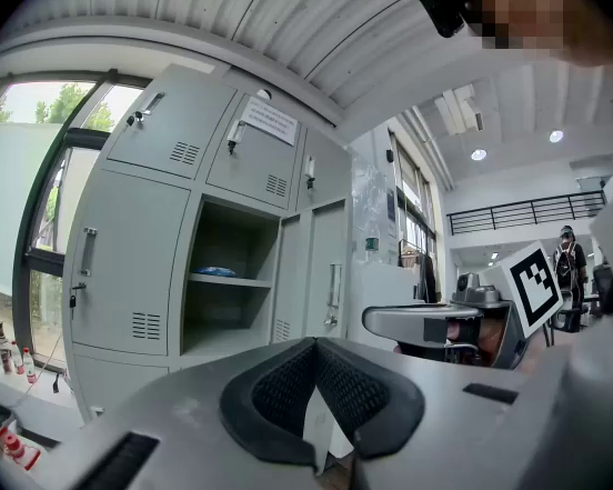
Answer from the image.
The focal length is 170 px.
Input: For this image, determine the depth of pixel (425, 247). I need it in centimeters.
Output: 373.6 centimeters
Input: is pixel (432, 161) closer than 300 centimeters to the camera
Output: nope
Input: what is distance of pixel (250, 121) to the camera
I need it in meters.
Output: 0.501 meters
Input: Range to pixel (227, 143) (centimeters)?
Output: 45.1 centimeters
